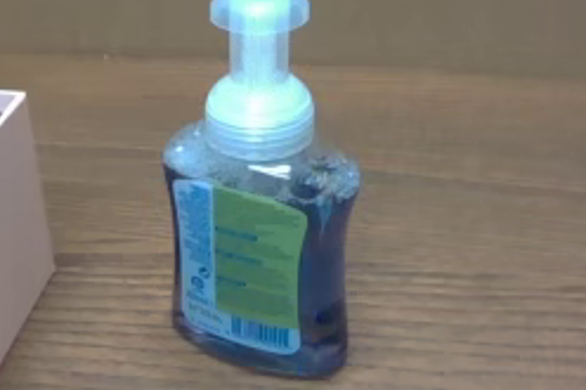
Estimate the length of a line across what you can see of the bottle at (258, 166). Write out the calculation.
Actual span ~ 7.6 cm
Edge pixels: (166, 166), (355, 166)
Span in pixels = 355 - 166 = 189 px
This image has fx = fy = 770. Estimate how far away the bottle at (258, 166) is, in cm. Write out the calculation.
Distance from the camera = focal length * actual span / span in pixels = 770 * 7.6 / 189 = 31.0 cm
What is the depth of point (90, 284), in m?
0.395
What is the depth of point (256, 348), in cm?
33.3
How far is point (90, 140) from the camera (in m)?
0.527
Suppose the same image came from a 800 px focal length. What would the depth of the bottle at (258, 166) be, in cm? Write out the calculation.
Distance from the camera = focal length * actual span / span in pixels = 800 * 7.6 / 189 = 32.2 cm
